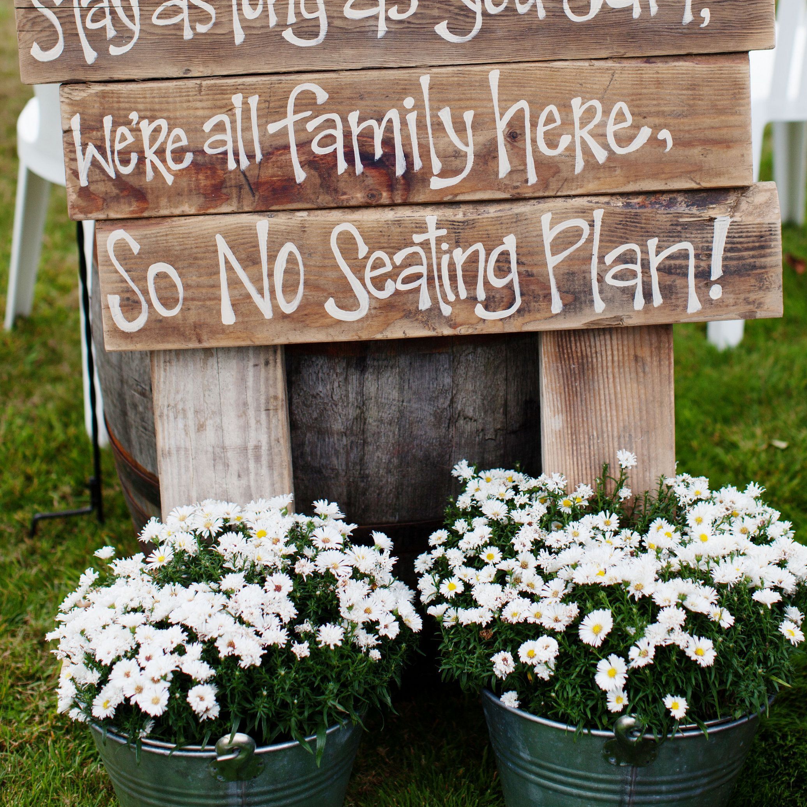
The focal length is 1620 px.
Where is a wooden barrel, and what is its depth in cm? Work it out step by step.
Location: (361, 424)
Opposite edges: (108, 428), (537, 416)
Apparent span = √((537 − 108)² + (428 − 416)²) = 429 px
Actual span ≈ 54.5 cm
Depth = focal length × actual span ÷ apparent span = 1620 × 54.5 ÷ 429 = 205.8 cm
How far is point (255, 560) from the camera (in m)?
1.881
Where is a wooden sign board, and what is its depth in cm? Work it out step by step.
Location: (406, 98)
Opposite edges: (25, 66), (749, 131)
Apparent span = √((749 − 25)² + (131 − 66)²) = 727 px
Actual span ≈ 88.8 cm
Depth = focal length × actual span ÷ apparent span = 1620 × 88.8 ÷ 727 = 197.9 cm
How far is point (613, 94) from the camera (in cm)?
198.4
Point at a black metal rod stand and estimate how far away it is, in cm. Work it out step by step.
Location: (94, 412)
Opposite edges: (78, 515), (81, 221)
Apparent span = √((81 − 78)² + (515 − 221)²) = 294 px
Actual span ≈ 46.6 cm
Depth = focal length × actual span ÷ apparent span = 1620 × 46.6 ÷ 294 = 256.8 cm
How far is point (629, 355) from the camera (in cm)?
205.3
